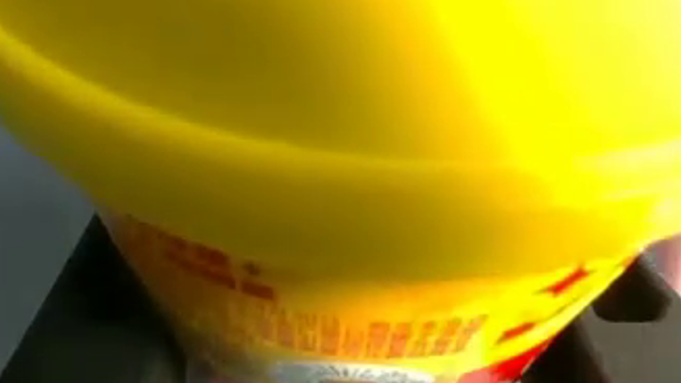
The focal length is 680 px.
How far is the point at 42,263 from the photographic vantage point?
0.234 metres

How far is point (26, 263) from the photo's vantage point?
0.234 meters

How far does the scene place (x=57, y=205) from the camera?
243mm

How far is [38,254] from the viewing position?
23.6 centimetres
